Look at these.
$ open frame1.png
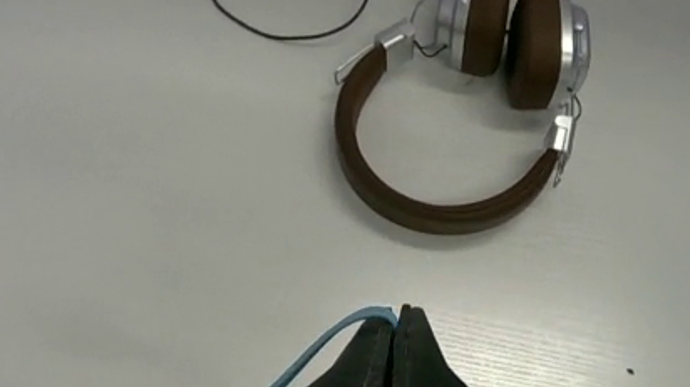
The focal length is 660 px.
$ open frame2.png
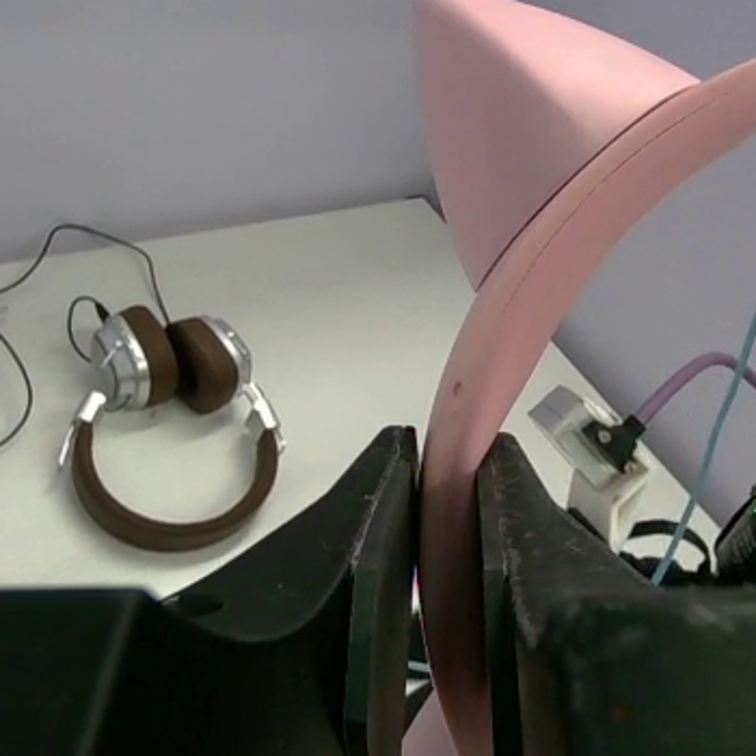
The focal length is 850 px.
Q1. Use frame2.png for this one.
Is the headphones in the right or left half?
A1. left

